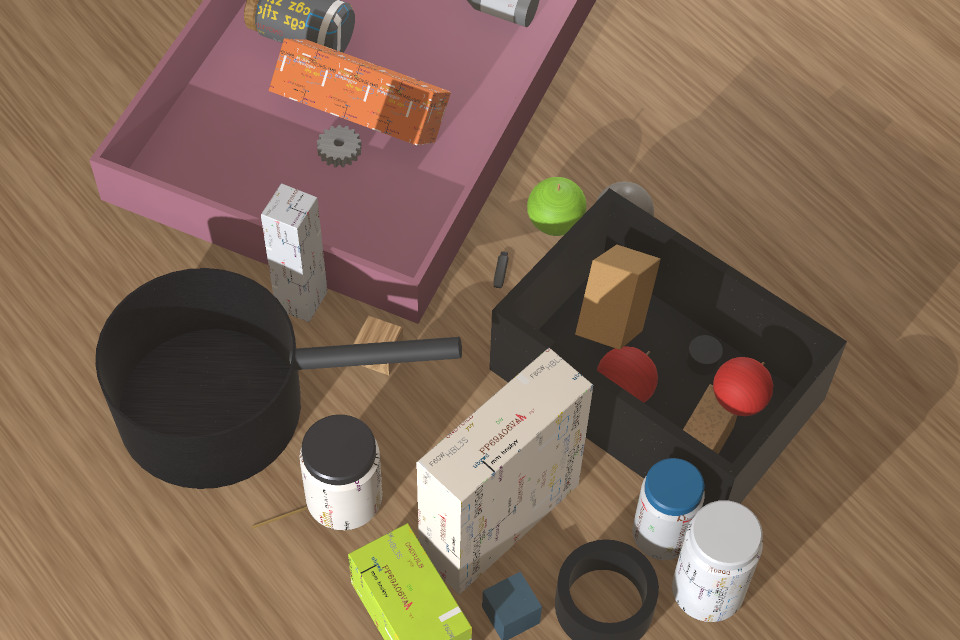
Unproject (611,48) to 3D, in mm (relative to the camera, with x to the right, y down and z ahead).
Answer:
(160, -331, 2082)

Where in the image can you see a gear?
[342,140]

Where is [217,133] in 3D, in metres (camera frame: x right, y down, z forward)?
(-0.307, -0.218, 1.998)

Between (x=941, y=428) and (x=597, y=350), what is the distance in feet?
1.226

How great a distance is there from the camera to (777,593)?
1.708 meters

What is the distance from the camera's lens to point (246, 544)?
5.663 feet

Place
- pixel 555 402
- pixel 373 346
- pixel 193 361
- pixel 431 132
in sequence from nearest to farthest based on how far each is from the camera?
pixel 555 402
pixel 373 346
pixel 193 361
pixel 431 132

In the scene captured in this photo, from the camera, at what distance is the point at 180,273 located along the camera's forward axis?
5.779ft

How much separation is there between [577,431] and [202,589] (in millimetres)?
407

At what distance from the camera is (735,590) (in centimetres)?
162.4

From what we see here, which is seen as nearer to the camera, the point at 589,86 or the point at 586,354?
the point at 586,354

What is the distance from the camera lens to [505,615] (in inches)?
64.79

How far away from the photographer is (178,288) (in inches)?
70.16

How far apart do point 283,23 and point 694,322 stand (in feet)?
1.982

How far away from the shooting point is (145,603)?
66.56 inches

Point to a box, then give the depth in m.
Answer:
(502, 469), 1.549 m

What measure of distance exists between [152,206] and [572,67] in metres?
0.534

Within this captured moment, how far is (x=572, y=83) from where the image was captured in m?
2.052

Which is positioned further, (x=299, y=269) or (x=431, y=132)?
(x=431, y=132)
